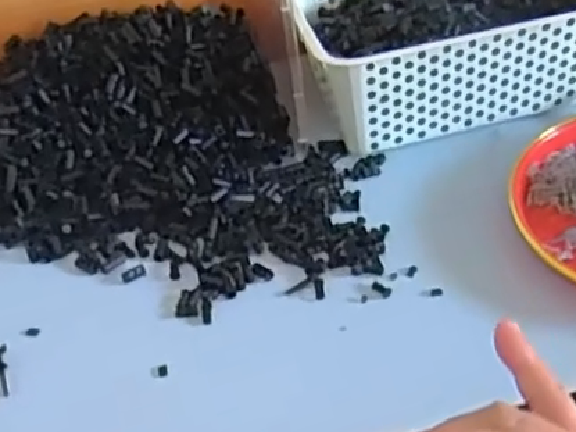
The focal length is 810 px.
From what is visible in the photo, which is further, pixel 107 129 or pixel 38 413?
pixel 107 129

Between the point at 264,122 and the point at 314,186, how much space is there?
0.259 feet

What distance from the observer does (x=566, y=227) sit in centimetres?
63.3

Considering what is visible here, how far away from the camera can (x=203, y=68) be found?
2.429 ft

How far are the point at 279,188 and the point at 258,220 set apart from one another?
0.04m

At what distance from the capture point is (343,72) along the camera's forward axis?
2.197 feet

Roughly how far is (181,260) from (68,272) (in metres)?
0.09

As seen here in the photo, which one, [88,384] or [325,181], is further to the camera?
[325,181]

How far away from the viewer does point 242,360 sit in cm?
59.5

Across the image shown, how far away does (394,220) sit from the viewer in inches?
26.41

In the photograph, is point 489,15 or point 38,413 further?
point 489,15

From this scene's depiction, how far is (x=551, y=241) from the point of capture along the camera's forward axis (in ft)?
2.05

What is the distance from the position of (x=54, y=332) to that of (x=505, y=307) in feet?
1.09

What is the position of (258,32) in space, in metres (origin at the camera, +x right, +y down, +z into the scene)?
(-0.028, -0.190, 0.835)

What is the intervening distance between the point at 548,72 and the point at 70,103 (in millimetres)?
430

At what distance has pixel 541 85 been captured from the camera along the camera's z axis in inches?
28.40

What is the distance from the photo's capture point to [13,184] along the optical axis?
2.325 ft

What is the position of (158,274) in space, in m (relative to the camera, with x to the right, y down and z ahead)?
(-0.098, 0.044, 0.653)

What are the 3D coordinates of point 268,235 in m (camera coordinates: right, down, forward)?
(-0.013, 0.015, 0.669)

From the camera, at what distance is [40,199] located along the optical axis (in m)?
0.70

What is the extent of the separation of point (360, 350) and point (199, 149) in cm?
24.2
